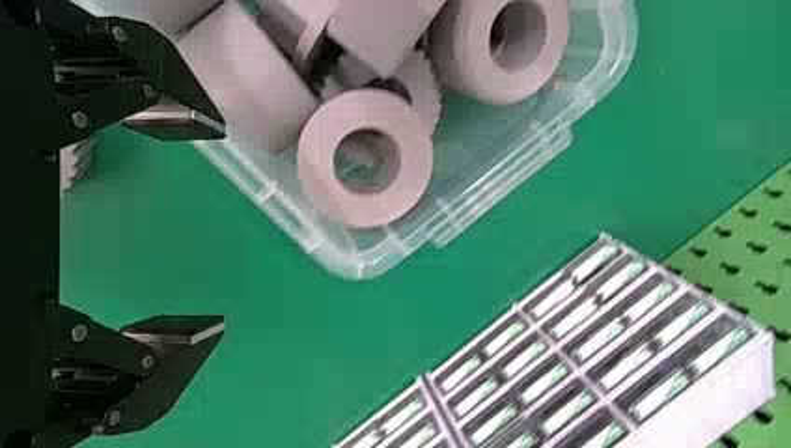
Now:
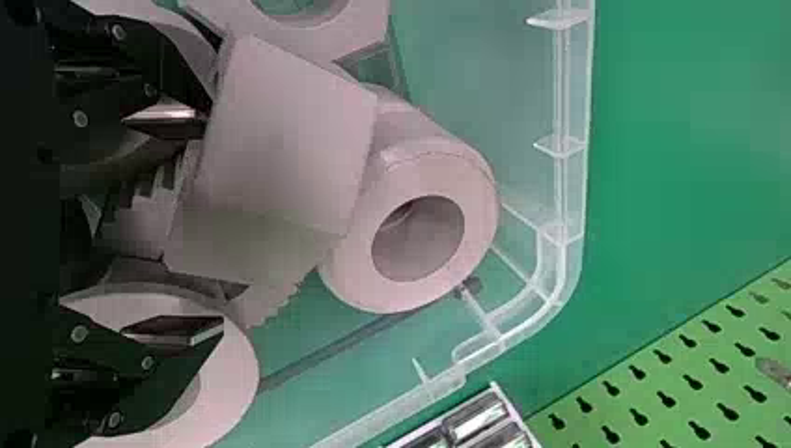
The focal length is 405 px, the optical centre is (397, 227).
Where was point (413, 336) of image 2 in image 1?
[527, 120]
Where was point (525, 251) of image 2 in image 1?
[593, 29]
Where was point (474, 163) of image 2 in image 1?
out of view
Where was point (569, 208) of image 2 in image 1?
out of view
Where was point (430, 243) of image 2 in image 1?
[523, 52]
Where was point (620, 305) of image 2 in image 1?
[710, 143]
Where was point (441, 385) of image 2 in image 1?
[554, 137]
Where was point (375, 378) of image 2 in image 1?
[508, 146]
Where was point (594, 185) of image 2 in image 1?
[651, 23]
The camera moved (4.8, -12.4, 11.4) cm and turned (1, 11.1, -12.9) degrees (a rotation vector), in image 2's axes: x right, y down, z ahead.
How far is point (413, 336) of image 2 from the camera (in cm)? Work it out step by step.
Same point in image 1: (527, 120)
Lens distortion: small
Corrected for the turn = (527, 120) rotated by (-1, -11.1, 12.9) degrees = (463, 154)
Shift in y = 154 − 336 = -182 px
Pixels from centre = 154 − 227 = -73 px
Depth = (focal length × move down − pixels from centre × move ahead) ÷ shift = (405 × (-12.4) − (-73) × 11.4) ÷ (-182) = (-5022 − (-832.2)) ÷ (-182) = -4189.8 ÷ (-182) = 23.0 cm
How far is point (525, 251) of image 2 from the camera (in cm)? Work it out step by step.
Same point in image 1: (593, 29)
Lens distortion: small
Corrected for the turn = (593, 29) rotated by (-1, -11.1, 12.9) degrees = (537, 89)
Shift in y = 89 − 251 = -162 px
Pixels from centre = 89 − 227 = -138 px
Depth = (focal length × move down − pixels from centre × move ahead) ÷ shift = (405 × (-12.4) − (-138) × 11.4) ÷ (-162) = (-5022 − (-1573.2)) ÷ (-162) = -3448.8 ÷ (-162) = 21.3 cm
